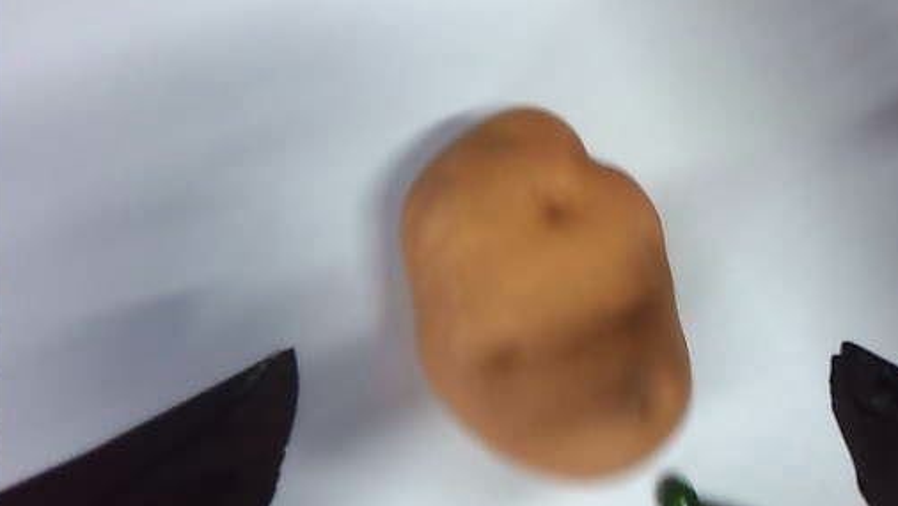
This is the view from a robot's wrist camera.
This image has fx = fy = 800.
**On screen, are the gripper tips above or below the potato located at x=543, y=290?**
below

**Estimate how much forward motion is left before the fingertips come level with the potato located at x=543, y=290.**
4.6 cm

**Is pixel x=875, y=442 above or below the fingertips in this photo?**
below

